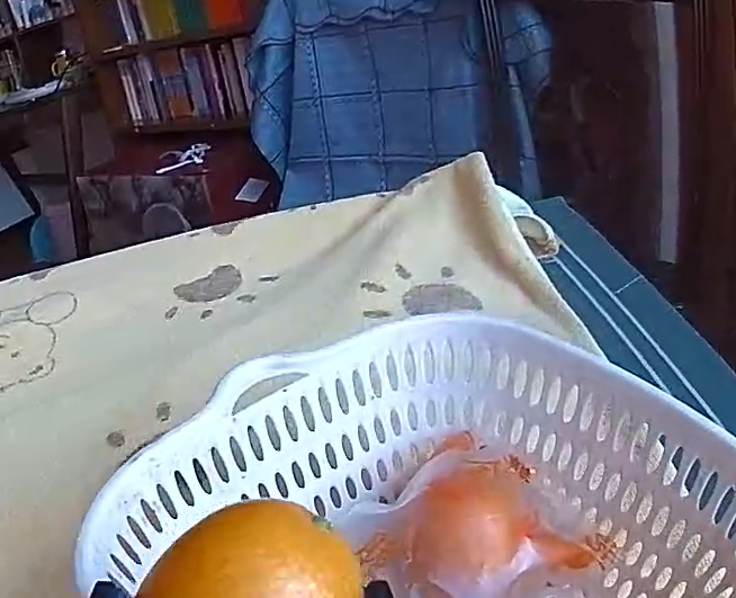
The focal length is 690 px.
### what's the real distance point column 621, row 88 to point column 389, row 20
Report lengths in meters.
0.431 meters.

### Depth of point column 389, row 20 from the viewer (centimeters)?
122.0 centimeters.

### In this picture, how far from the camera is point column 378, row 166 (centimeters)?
134.8 centimeters.

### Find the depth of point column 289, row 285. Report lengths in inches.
16.4 inches.

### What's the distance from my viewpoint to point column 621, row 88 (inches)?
42.0 inches.

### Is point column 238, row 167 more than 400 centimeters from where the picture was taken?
No.

